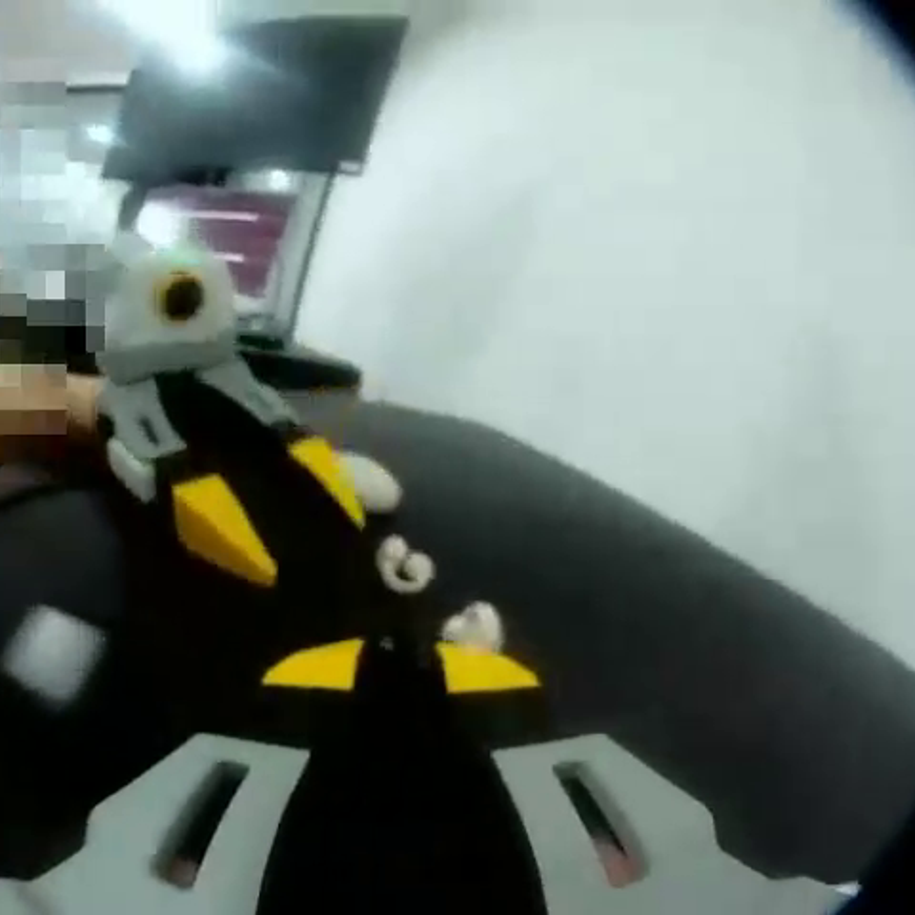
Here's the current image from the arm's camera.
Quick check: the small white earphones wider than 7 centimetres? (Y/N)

N

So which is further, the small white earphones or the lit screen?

the lit screen

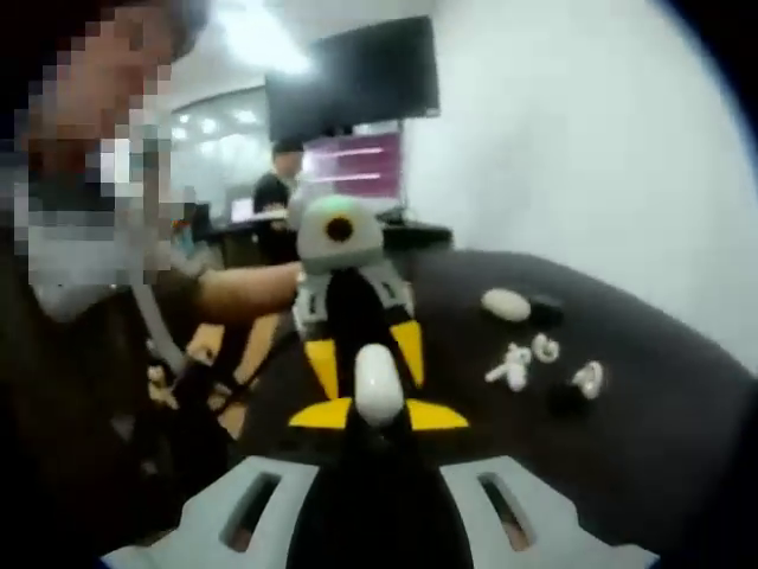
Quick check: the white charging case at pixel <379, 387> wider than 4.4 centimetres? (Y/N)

N

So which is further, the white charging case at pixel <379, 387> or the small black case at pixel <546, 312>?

the small black case

